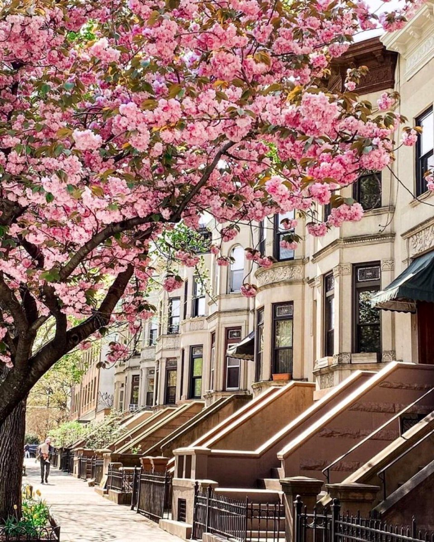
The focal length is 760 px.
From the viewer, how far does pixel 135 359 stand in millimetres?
47312

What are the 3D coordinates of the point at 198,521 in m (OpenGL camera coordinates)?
(-0.33, -4.56, -13.84)

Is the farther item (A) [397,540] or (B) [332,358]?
(B) [332,358]

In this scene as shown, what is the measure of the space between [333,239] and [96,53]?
11.6 m

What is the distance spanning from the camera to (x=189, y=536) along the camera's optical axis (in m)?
14.2

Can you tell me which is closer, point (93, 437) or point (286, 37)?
point (286, 37)

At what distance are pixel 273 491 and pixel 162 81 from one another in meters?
8.64

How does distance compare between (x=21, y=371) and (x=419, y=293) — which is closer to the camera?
(x=21, y=371)

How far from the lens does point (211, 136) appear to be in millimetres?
7586

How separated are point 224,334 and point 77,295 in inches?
796

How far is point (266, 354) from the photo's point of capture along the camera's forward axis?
2191cm

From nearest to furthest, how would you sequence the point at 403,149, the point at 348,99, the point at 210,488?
the point at 348,99 < the point at 210,488 < the point at 403,149

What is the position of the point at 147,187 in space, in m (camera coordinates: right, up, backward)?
(-0.78, 0.94, -8.55)

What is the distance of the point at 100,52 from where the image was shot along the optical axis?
27.6 feet

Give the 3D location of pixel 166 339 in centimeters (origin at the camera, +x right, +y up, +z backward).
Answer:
(-257, -349, -3891)

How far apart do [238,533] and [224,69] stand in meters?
7.09

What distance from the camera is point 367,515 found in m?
11.3

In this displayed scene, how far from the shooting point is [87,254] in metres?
9.63

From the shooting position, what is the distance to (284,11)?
8852 millimetres

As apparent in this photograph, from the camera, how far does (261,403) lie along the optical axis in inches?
734

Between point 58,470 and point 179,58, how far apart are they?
4019 cm

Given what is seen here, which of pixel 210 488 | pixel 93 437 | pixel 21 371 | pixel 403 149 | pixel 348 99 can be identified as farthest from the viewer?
pixel 93 437

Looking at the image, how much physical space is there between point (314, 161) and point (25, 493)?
11018 millimetres
